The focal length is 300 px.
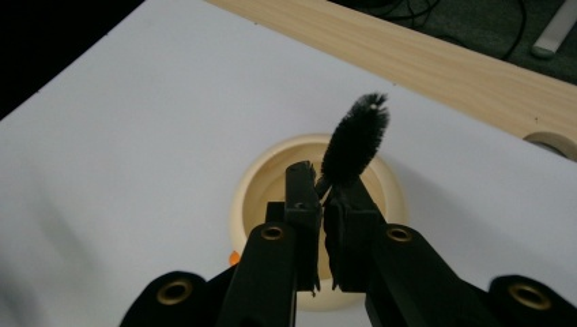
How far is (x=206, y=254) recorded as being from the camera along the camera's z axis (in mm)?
259

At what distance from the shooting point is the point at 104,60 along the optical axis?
40.6 centimetres

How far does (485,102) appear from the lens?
0.30 m

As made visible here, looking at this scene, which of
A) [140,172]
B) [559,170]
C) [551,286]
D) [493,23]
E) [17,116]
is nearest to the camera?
[551,286]

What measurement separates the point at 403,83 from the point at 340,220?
0.29 m

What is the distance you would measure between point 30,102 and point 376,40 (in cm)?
47.0

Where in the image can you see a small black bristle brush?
(354, 139)

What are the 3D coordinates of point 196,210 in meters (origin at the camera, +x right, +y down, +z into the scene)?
(-0.085, 0.043, 0.279)

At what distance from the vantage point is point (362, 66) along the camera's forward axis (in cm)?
34.9

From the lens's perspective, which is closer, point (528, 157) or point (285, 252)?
point (285, 252)

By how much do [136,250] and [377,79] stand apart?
11.41 inches

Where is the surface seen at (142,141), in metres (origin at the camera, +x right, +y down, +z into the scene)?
(-0.162, -0.026, 0.330)

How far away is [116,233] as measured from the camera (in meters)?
0.29

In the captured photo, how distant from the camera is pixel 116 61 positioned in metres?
0.40

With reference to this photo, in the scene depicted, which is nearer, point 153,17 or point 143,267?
point 143,267

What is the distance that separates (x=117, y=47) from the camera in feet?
1.35

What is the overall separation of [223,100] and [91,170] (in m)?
0.17

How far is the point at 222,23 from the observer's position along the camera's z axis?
1.254 ft
